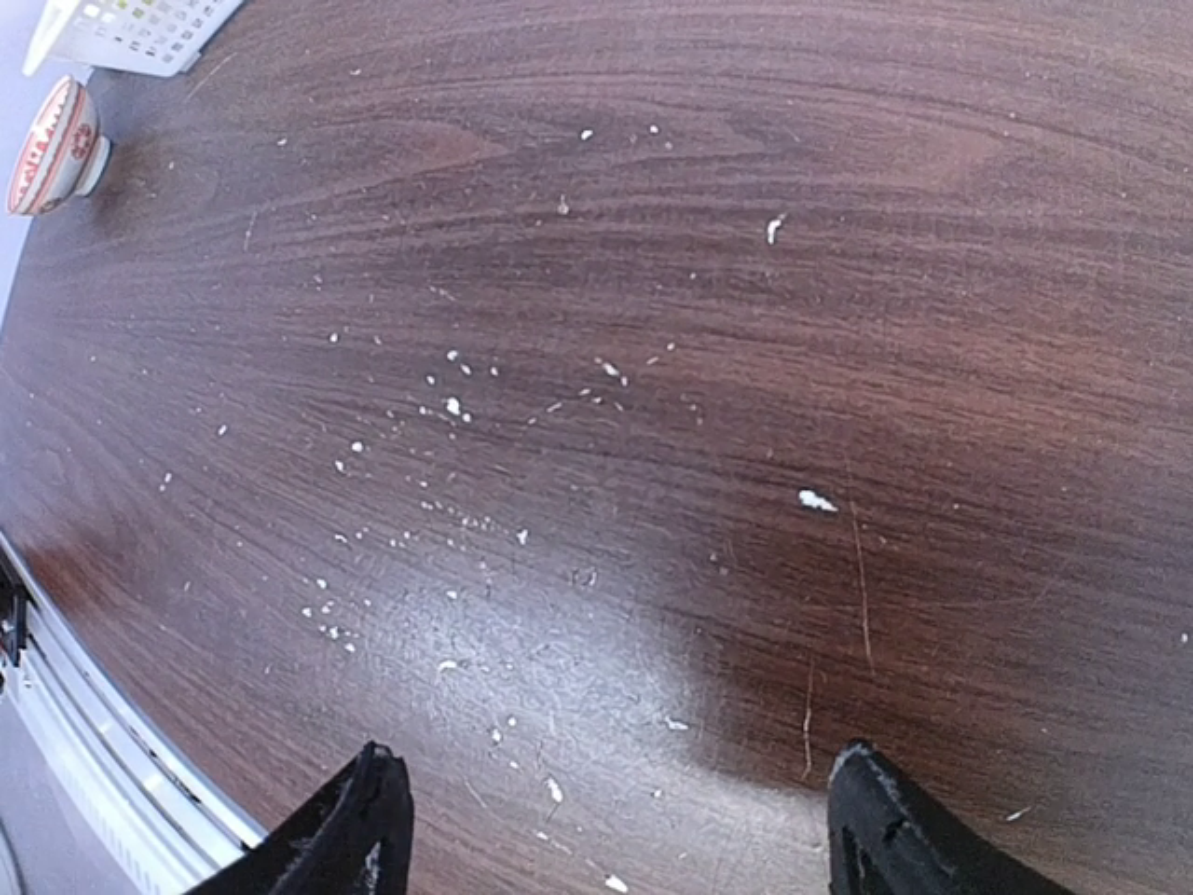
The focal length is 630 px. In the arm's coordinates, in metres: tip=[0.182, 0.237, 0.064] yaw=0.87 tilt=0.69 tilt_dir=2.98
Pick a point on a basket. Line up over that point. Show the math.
Basket: at (131, 36)
Where the gripper would land: (706, 702)
Gap right in the picture ≈ -0.300 m
Gap up in the picture ≈ 0.324 m
Picture right, in the arm's axes = (cos(yaw), sin(yaw)) = (cos(0.87), sin(0.87)) = (0.645, 0.764)
Picture up, in the arm's axes = (-sin(yaw), cos(yaw)) = (-0.764, 0.645)
Move = gap right × picture right + gap up × picture up = -0.300 × (0.645, 0.764) + 0.324 × (-0.764, 0.645) = (-0.441, -0.020) m
Target = tip + move = (0.182, 0.237) + (-0.441, -0.020) = (-0.259, 0.217) m
Distance to move = √((-0.441)² + (-0.020)²) = 0.441 m
Lined up before the move (within 0.02 m)? 0.441 ≥ 0.02, so no
